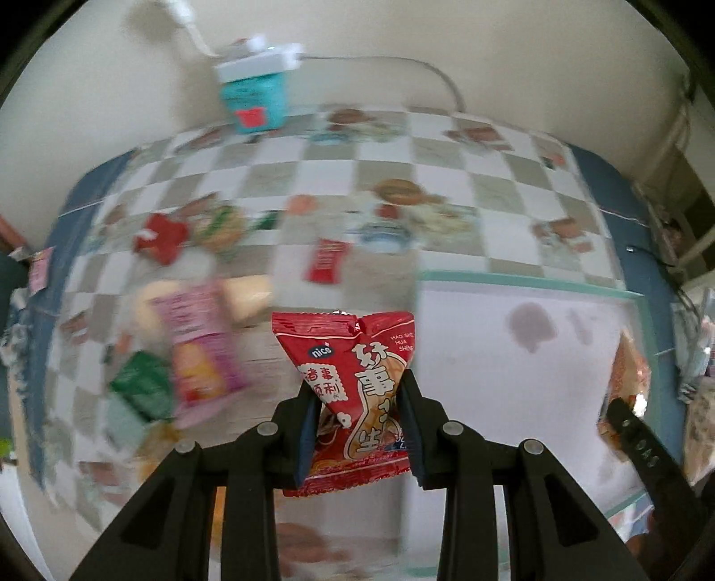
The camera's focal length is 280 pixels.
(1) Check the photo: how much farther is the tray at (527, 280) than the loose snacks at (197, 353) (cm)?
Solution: 4.7 centimetres
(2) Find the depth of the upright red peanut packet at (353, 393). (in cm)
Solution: 9.9 centimetres
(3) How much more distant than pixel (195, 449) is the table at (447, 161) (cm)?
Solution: 21.9 centimetres
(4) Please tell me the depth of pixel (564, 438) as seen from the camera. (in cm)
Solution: 16.7 centimetres
